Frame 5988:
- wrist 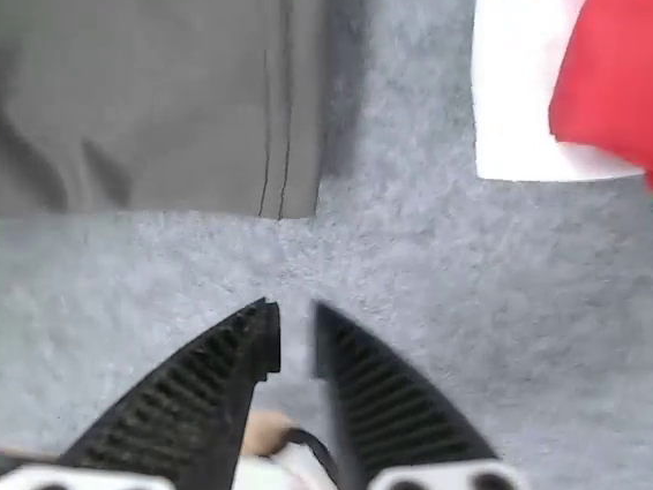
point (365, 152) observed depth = 18.3 centimetres.
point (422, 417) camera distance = 9.3 centimetres.
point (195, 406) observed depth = 9.5 centimetres.
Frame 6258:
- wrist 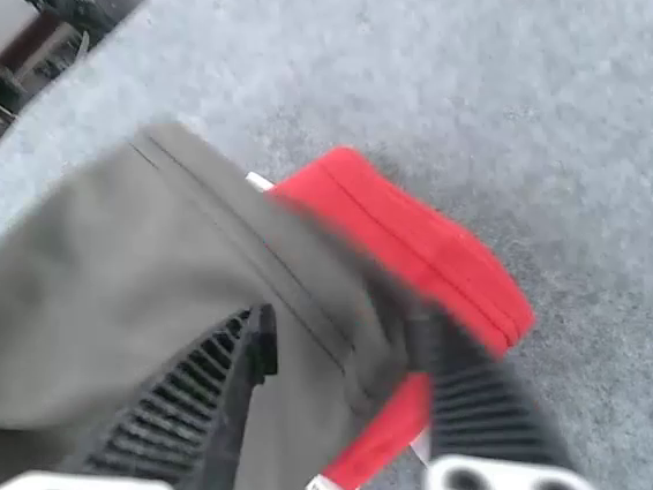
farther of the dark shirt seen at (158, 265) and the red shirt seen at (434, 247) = The red shirt.
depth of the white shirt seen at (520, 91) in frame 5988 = 15.0 centimetres.
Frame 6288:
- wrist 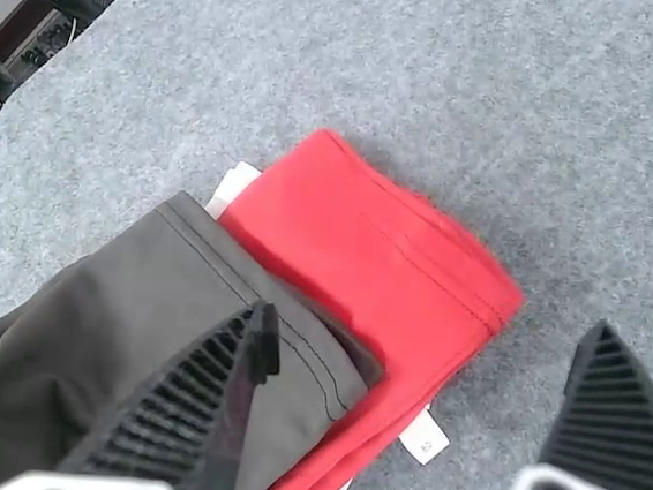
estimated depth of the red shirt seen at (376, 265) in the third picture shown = 23.3 centimetres.
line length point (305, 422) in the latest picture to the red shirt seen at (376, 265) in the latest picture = 7.3 centimetres.
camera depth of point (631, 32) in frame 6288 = 28.6 centimetres.
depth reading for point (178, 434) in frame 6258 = 6.6 centimetres.
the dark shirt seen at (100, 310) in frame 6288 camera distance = 25.7 centimetres.
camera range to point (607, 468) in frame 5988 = 26.4 centimetres.
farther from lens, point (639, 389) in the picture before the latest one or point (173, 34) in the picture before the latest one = Point (173, 34) in the picture before the latest one.
